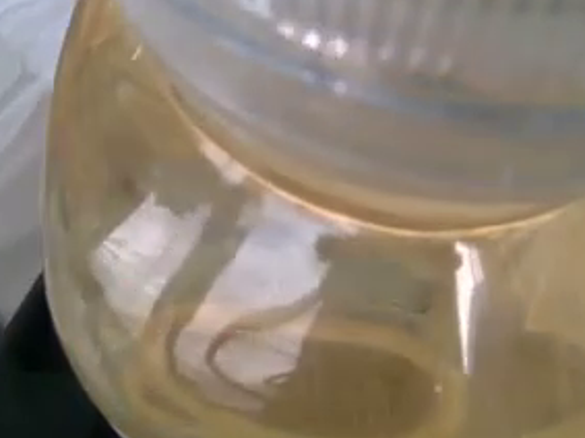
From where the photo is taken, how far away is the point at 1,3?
1.173ft

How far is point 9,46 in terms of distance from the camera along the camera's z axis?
1.202 ft

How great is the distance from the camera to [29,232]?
39.7cm

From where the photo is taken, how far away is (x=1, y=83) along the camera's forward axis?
1.195ft

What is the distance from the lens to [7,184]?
386 mm
